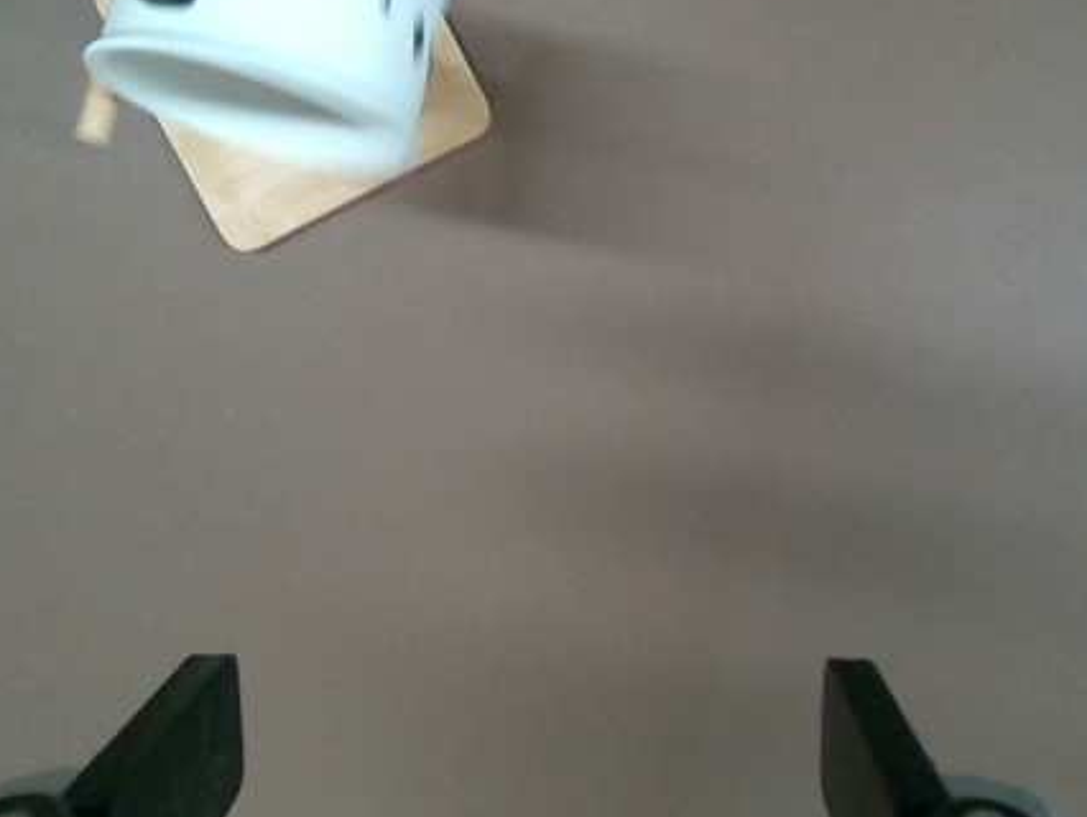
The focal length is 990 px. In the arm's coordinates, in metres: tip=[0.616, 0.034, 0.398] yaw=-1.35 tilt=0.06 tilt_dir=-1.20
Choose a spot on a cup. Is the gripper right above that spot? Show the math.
Cup: at (294, 59)
Going straight down, the gripper lands at: (535, 392)
Offset right in the image ~ -0.057 m
Offset up in the image ~ 0.126 m
Image right, in the arm's axes = (cos(yaw), sin(yaw)) = (cos(-1.35), sin(-1.35)) = (0.219, -0.976)
Image up, in the arm's axes = (-sin(yaw), cos(yaw)) = (0.976, 0.219)
Move = offset right * image right + offset up * image up = -0.057 * (0.219, -0.976) + 0.126 * (0.976, 0.219) = (0.110, 0.083) m
New position = tip + move = (0.616, 0.034) + (0.110, 0.083) = (0.726, 0.117) m
Length of the move = sqrt(0.110**2 + 0.083**2) = 0.138 m
Lined up (within 0.02 m)? 0.138 >= 0.02, so no
